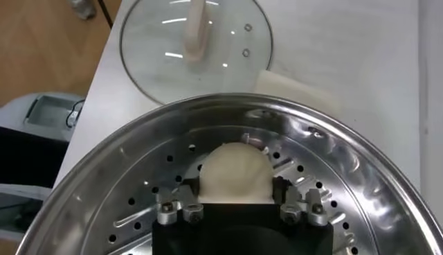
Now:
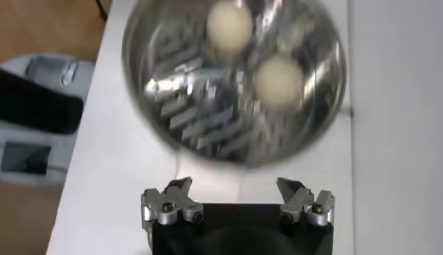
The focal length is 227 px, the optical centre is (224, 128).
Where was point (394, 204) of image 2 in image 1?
out of view
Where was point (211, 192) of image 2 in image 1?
out of view
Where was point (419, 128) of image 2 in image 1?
out of view
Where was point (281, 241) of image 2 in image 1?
on the gripper
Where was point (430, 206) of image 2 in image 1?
out of view
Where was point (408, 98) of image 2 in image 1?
out of view
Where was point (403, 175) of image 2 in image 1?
out of view
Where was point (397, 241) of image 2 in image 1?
out of view
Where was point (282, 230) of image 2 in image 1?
on the gripper
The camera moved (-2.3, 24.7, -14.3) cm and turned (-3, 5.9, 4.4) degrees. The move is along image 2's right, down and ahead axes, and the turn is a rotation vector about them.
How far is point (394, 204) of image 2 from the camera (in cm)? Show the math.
In image 1: out of view, so can't triangulate
Depth by eye ≈ 40.0 cm
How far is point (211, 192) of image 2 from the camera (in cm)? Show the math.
In image 1: out of view, so can't triangulate
Depth by eye ≈ 45.0 cm
